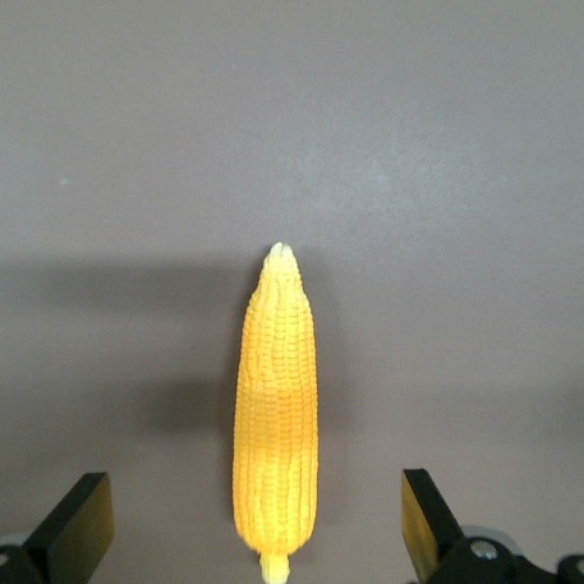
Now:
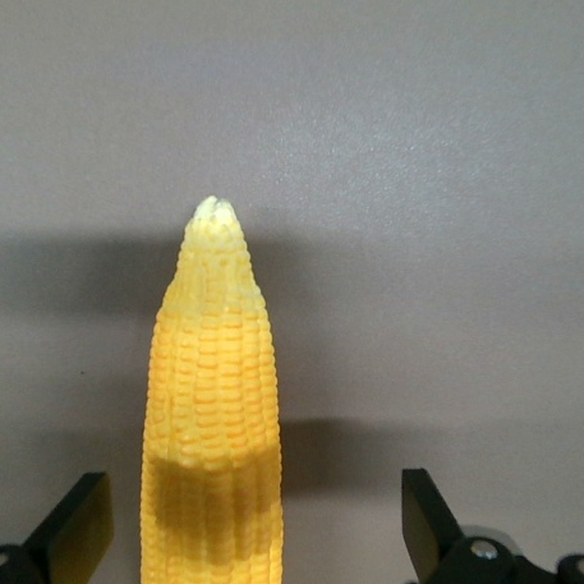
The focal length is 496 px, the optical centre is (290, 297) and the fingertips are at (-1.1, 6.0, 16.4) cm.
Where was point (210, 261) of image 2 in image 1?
[279, 279]
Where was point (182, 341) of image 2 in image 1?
[265, 324]
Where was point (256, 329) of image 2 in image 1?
[307, 318]
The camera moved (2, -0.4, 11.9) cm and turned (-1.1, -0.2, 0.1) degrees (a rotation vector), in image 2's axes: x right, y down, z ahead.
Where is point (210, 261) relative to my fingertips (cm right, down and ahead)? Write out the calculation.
Match in image 1: (279, 279)
Lens distortion: small
With the camera's turn undone = (279, 279) rotated by (1.1, 0.2, -0.1) degrees = (281, 269)
Parallax in x = 281 − 210 = 71 px
Pixels from centre = 281 − 290 = -9 px
Depth = (focal length × move right − pixels from centre × move ahead) / parallax = (496 × 2 − (-9) × 11.9) / 71 = (992 − (-107.1)) / 71 = 1099.1 / 71 = 15.5 cm
Right of the camera = (x − centre x) × depth / focal length = (210 − 290) × 15.5 / 496 = -2.5 cm
Down from the camera = (y − centre y) × depth / focal length = (261 − 297) × 15.5 / 496 = -1.1 cm
From the fingertips = (right, down, depth) − fingertips = (-2.5, -1.1, 15.5) − (-1.1, 6.0, 16.4) = (-1.4, -7.1, -0.9) cm
If I closed now, would that point be between the fingertips? no
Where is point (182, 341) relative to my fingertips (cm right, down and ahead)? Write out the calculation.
Match in image 1: (265, 324)
Lens distortion: small
With the camera's turn undone = (265, 324) rotated by (1.1, 0.2, -0.1) degrees = (267, 314)
Parallax in x = 267 − 182 = 85 px
Pixels from centre = 267 − 290 = -23 px
Depth = (focal length × move right − pixels from centre × move ahead) / parallax = (496 × 2 − (-23) × 11.9) / 85 = (992 − (-273.7)) / 85 = 1265.7 / 85 = 14.9 cm
Right of the camera = (x − centre x) × depth / focal length = (182 − 290) × 14.9 / 496 = -3.2 cm
Down from the camera = (y − centre y) × depth / focal length = (341 − 297) × 14.9 / 496 = 1.3 cm
From the fingertips = (right, down, depth) − fingertips = (-3.2, 1.3, 14.9) − (-1.1, 6.0, 16.4) = (-2.1, -4.7, -1.5) cm
If I closed now, would that point be between the fingertips? no
